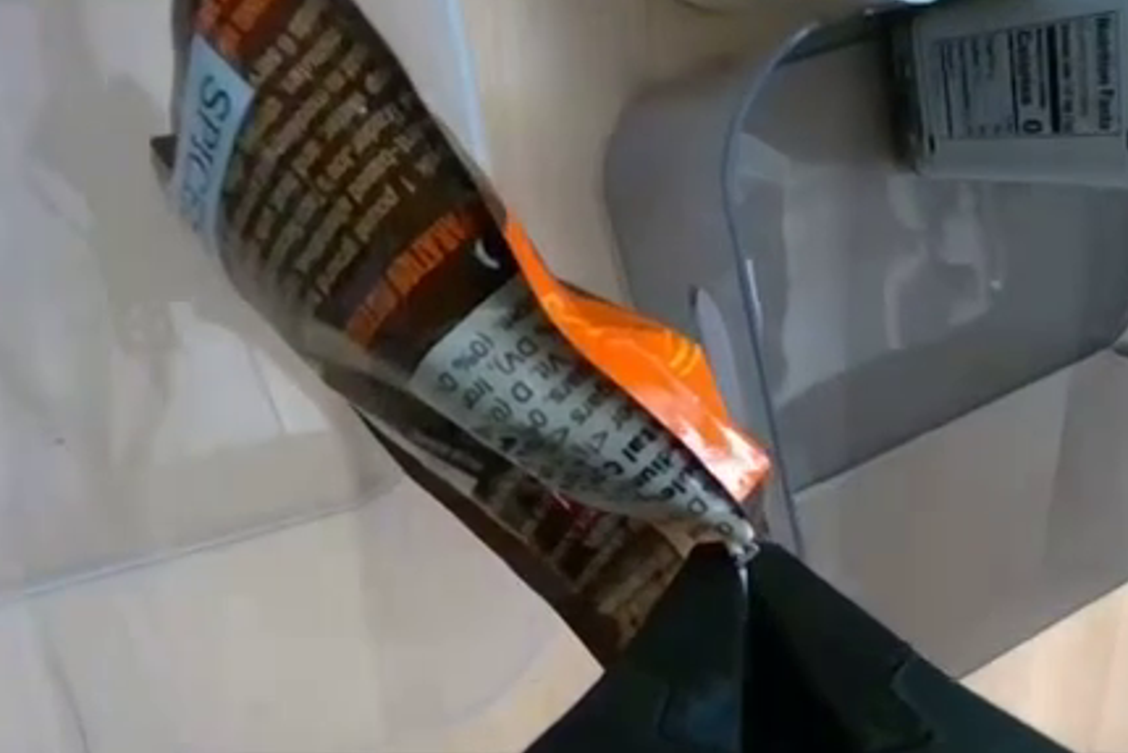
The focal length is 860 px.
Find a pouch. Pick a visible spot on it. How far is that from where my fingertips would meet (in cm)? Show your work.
Where the fingertips would meet: at (735, 579), depth ≈ 10.9 cm
Pouch: at (394, 255), depth ≈ 8.9 cm
Forward = object depth − fingertip depth = 8.9 − 10.9 = -2.0 cm
Right of the fingertips ≈ -3.7 cm
Down from the fingertips ≈ -3.7 cm
Distance = √(forward² + right² + down²) = √((-2.0)² + (-3.7)² + (-3.7)²) = 5.6 cm
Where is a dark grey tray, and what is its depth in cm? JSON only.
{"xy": [943, 308], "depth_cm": 26.4}
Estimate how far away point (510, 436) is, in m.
0.091
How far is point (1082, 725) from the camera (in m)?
0.371
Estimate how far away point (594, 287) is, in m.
0.220
